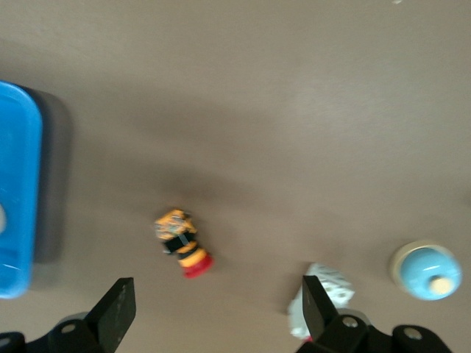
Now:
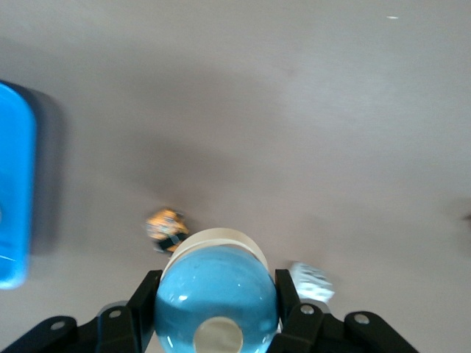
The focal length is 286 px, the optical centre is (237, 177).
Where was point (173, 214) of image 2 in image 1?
[181, 213]
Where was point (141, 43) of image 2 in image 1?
[148, 41]
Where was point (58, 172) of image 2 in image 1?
[65, 175]
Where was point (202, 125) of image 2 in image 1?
[210, 120]
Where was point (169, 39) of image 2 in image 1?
[175, 36]
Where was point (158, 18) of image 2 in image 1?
[164, 16]
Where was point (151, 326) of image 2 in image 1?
on the gripper
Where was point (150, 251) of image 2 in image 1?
[160, 255]
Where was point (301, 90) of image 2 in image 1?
[308, 80]
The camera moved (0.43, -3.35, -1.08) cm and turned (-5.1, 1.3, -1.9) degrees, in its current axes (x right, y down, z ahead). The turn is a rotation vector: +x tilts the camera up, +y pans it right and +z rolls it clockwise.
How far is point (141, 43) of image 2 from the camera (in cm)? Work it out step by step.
In image 1: (148, 41)
Lens distortion: small
Without the rotation = (148, 41) rotated by (5.1, -1.3, 1.9) degrees = (142, 4)
Parallax in y = 4 − 43 = -39 px
Pixels from centre = 4 − 177 = -173 px
Depth = (focal length × move down − pixels from centre × move ahead) / parallax = (286 × (-3.35) − (-173) × (-1.08)) / (-39) = (-958.1 − 186.84) / (-39) = -1144.94 / (-39) = 29.4 cm
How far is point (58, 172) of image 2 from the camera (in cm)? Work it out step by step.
In image 1: (65, 175)
Lens distortion: small
Without the rotation = (65, 175) rotated by (5.1, -1.3, 1.9) degrees = (56, 143)
Parallax in y = 143 − 172 = -29 px
Pixels from centre = 143 − 177 = -34 px
Depth = (focal length × move down − pixels from centre × move ahead) / parallax = (286 × (-3.35) − (-34) × (-1.08)) / (-29) = (-958.1 − 36.72) / (-29) = -994.82 / (-29) = 34.3 cm
